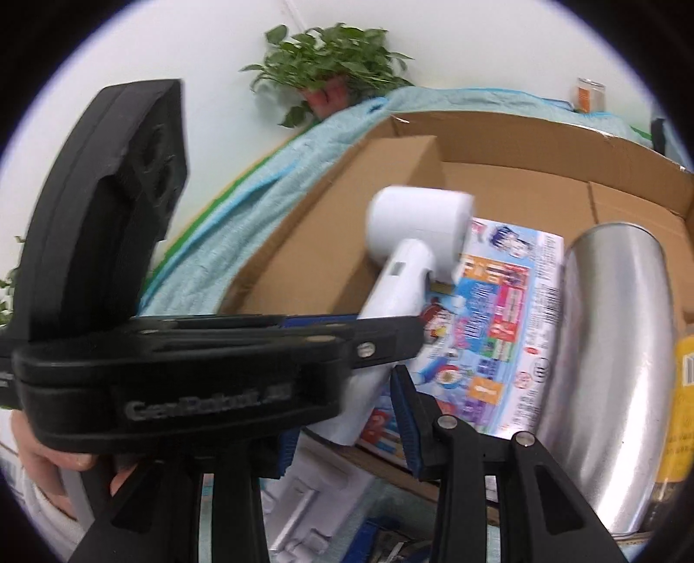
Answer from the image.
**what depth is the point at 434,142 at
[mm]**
Approximately 247 millimeters.

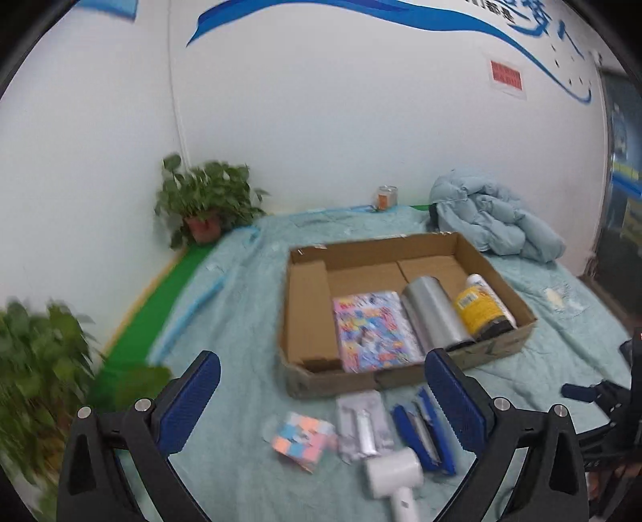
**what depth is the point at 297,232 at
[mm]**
Approximately 919 millimeters.

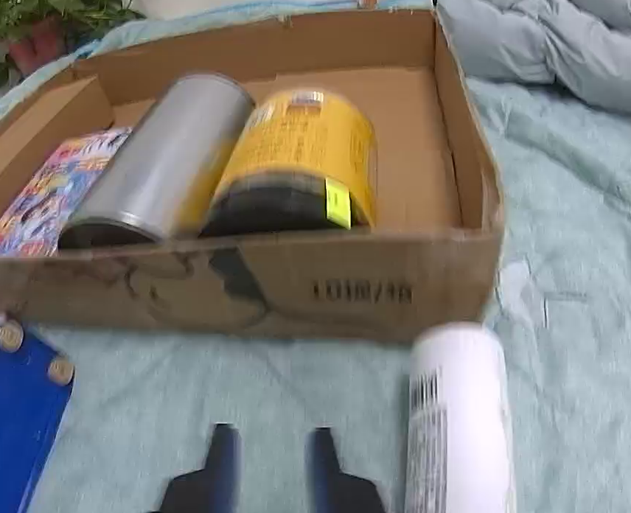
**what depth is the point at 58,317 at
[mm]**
Approximately 257 millimeters.

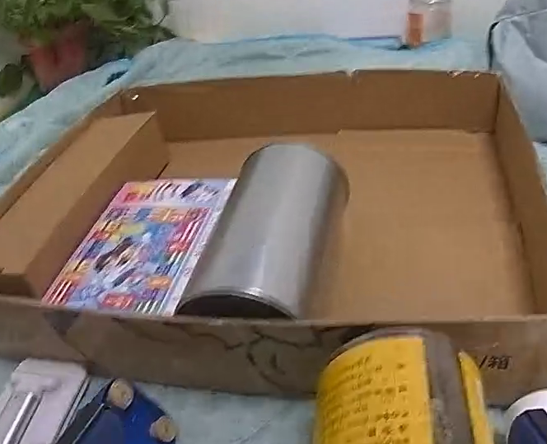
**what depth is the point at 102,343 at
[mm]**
Approximately 303 millimeters.

